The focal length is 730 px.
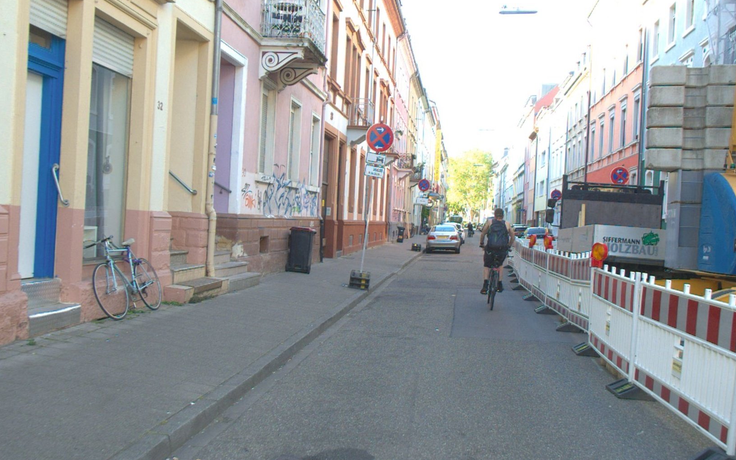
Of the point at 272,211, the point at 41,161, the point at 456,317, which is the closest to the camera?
the point at 41,161

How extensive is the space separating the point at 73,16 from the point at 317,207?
13628 millimetres

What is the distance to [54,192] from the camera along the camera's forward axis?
796 cm

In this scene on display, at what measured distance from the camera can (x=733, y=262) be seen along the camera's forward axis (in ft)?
30.6

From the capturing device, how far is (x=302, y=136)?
62.1 feet

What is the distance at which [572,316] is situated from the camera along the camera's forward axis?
36.1 feet

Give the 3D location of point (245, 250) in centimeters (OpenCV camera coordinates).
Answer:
(-237, 37, 1403)

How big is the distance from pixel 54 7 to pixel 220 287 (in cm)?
506

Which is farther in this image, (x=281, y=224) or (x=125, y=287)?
(x=281, y=224)

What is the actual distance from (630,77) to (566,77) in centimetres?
2515

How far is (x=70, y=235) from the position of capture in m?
7.91

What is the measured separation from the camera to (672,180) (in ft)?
36.7

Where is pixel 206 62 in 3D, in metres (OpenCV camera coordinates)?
(-2.61, -2.58, 11.70)

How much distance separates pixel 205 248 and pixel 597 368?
6666 millimetres

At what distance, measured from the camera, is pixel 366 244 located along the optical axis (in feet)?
104

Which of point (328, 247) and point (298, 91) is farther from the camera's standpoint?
point (328, 247)

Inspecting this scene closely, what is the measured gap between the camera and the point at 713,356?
5.28 meters

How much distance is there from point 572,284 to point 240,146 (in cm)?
646

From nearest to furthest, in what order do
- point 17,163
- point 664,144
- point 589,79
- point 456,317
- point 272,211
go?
point 17,163 < point 664,144 < point 456,317 < point 272,211 < point 589,79

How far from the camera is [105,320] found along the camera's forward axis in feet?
26.5

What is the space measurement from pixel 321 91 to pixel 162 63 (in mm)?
10887

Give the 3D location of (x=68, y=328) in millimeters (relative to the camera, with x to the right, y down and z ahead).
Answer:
(-3080, 965, 7449)
